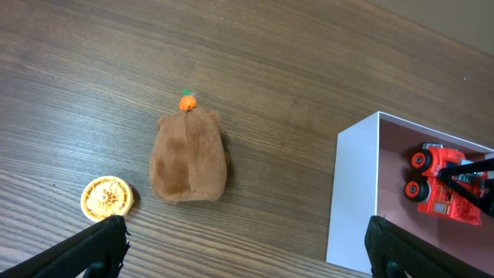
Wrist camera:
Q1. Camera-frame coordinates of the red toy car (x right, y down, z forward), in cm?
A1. (26.1, 8.6, 33.1)

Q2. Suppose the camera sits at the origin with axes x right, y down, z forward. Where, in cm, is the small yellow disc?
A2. (-15.5, 6.4, 27.4)

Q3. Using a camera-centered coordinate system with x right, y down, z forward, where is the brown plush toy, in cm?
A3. (-6.0, 2.3, 25.3)

